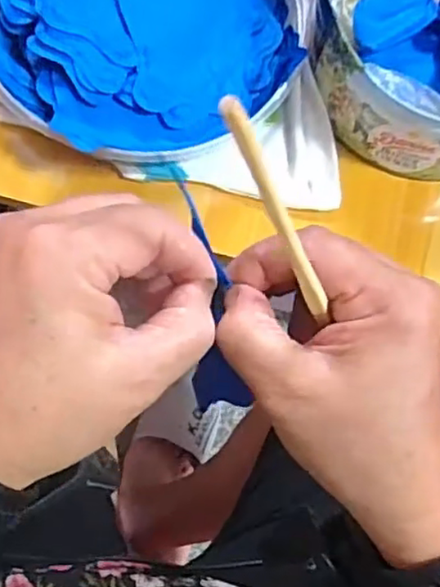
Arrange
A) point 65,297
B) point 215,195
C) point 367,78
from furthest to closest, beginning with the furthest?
point 215,195 → point 367,78 → point 65,297

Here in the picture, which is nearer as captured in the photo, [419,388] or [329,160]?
[419,388]

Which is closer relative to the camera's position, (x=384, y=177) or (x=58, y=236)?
(x=58, y=236)

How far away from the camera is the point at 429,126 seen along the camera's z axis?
16.95 inches

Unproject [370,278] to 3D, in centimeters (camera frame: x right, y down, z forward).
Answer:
(5.4, -0.5, 23.2)

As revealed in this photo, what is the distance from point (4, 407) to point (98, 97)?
0.291 meters

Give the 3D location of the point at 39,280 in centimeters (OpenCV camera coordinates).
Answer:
(-5.7, -0.4, 20.5)

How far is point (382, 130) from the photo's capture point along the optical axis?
1.474ft

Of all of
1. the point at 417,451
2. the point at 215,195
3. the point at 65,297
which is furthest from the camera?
the point at 215,195

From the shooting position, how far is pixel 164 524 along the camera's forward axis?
708mm

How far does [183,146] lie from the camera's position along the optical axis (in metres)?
0.466

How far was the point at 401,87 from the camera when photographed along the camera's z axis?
0.441m

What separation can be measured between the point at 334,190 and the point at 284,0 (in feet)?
0.494

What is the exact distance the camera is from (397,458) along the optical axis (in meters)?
0.226

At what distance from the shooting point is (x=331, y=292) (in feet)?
0.778

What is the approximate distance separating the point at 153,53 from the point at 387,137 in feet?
0.553

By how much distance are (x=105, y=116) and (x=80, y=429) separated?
286 mm

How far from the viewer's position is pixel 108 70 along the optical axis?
442 mm

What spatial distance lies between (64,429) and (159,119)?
29.4cm

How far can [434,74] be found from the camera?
0.466m

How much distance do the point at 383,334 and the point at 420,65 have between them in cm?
31.1

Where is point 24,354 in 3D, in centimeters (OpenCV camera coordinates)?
(-6.2, 2.0, 20.2)

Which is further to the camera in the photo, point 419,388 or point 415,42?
point 415,42
